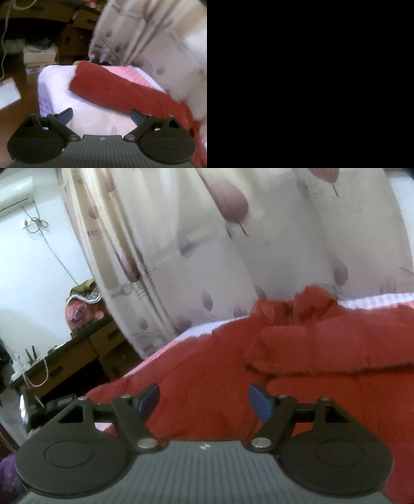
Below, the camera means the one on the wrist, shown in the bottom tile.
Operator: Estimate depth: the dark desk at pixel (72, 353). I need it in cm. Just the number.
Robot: 94.6
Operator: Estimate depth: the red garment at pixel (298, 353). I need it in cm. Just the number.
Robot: 27.6
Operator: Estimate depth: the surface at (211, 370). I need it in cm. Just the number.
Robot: 37.5
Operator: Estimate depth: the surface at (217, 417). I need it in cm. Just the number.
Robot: 25.0
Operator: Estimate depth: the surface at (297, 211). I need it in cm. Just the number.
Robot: 33.3
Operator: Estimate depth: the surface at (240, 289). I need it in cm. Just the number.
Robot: 61.8
